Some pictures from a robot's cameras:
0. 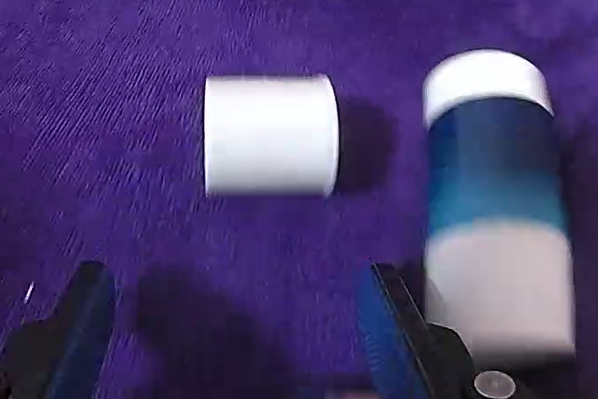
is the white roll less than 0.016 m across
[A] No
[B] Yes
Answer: A
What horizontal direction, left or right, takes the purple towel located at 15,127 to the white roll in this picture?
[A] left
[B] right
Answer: B
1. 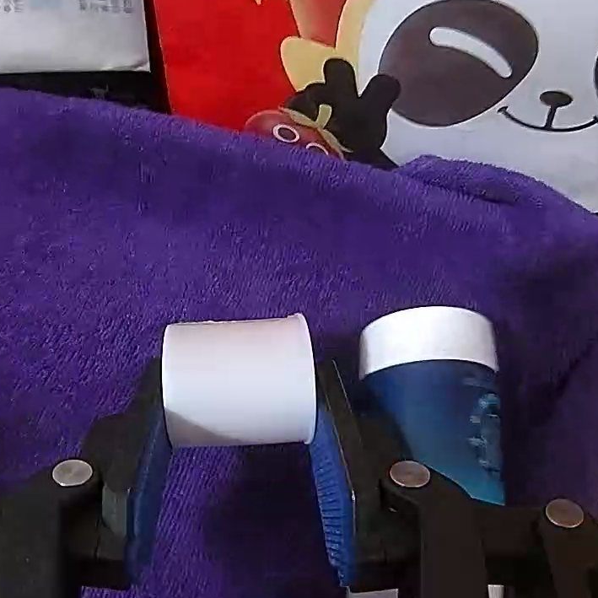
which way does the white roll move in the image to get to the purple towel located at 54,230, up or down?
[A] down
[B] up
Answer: B
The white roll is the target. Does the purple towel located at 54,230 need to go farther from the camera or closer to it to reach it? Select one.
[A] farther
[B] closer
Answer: B
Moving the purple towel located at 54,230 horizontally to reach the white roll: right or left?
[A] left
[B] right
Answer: B
